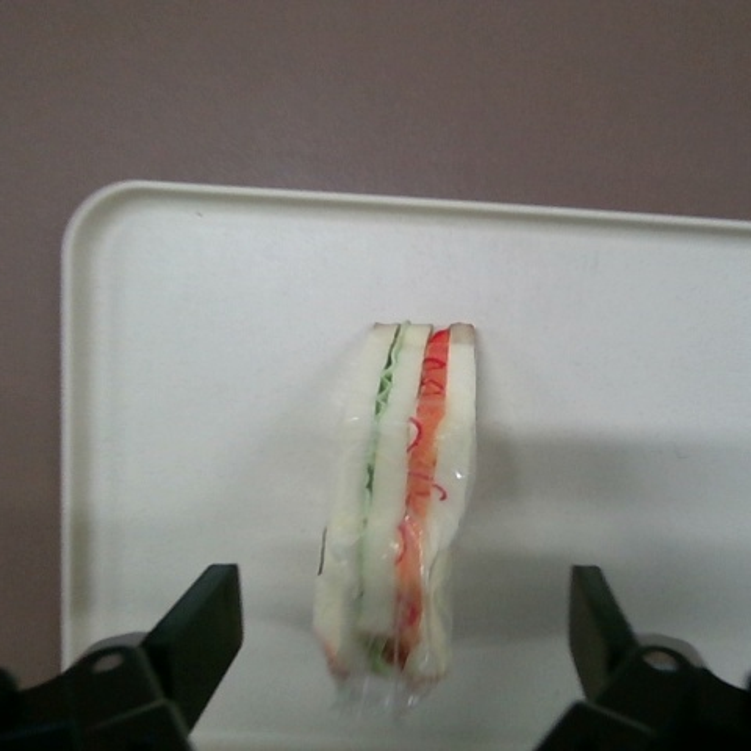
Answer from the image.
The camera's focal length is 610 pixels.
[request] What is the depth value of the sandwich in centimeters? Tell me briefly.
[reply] 20.9 cm from the camera.
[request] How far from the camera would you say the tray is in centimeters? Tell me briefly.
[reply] About 28.2 cm from the camera.
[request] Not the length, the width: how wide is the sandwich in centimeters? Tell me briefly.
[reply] About 4.6 cm.
